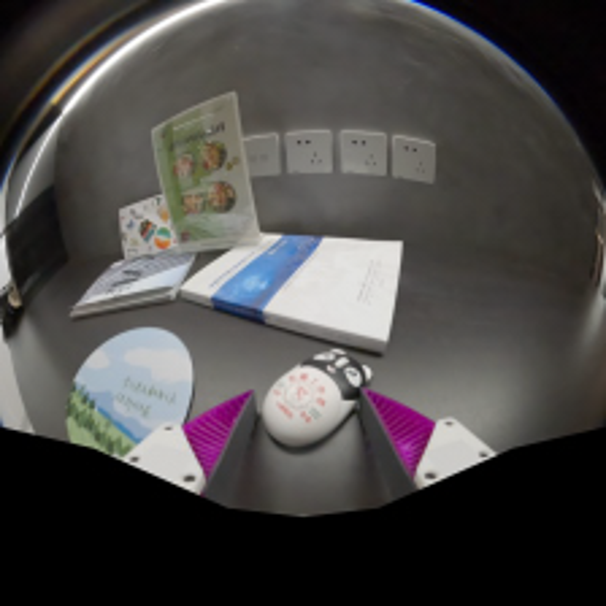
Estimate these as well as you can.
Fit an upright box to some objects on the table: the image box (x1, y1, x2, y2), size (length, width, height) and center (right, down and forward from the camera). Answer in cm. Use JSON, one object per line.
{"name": "white panda computer mouse", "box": [262, 349, 371, 446], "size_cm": [9.4, 4.8, 5.1], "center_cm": [1.4, 7.7, 17.5]}

